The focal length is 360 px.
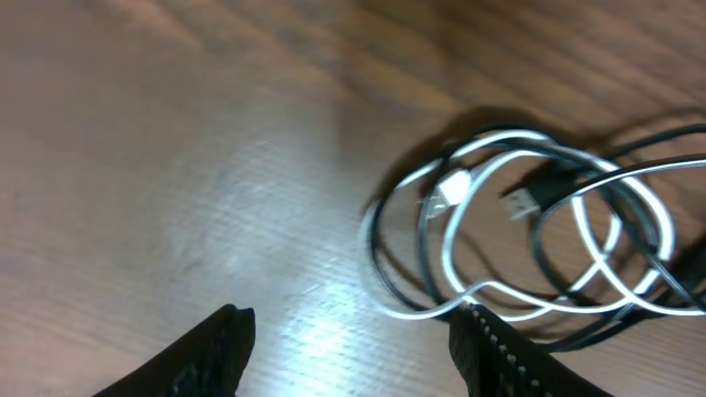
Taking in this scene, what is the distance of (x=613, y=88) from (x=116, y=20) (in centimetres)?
22.6

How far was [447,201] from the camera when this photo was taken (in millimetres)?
178

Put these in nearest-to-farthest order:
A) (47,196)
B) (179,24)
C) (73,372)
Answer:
(179,24) → (47,196) → (73,372)

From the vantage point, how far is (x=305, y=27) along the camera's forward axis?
156 mm

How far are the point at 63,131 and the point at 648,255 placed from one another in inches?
11.48

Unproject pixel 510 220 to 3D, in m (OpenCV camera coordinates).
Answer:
(0.079, 0.011, 0.182)

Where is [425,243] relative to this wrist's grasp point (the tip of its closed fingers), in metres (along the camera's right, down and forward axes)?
(0.036, -0.011, 0.088)

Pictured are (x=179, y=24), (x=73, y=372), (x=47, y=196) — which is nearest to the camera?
(x=179, y=24)

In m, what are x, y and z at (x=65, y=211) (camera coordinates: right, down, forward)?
(-0.149, 0.006, 0.182)

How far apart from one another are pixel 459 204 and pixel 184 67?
0.14m

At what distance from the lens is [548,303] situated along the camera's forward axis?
0.637ft

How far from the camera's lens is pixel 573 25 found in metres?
0.16

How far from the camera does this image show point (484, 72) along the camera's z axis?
0.16m

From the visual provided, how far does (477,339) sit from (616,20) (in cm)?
15.5

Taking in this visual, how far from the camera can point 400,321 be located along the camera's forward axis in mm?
200

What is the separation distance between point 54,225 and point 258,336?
4.80 inches

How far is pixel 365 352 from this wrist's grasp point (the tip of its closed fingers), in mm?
124

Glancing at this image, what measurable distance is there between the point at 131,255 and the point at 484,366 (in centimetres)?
18.3

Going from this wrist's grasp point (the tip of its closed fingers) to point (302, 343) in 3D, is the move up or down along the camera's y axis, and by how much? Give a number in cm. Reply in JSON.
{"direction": "down", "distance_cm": 4.9}

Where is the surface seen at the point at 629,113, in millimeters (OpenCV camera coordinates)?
(129, -40, 167)

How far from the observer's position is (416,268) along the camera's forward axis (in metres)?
0.19

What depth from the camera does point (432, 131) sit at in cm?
16.9

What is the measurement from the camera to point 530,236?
0.607 ft

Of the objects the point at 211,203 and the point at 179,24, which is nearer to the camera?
the point at 179,24

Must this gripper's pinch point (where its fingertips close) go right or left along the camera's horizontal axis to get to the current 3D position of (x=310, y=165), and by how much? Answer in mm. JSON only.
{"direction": "left", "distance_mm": 21}

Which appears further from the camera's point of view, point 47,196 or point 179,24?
point 47,196

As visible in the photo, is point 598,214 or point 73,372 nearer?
point 598,214
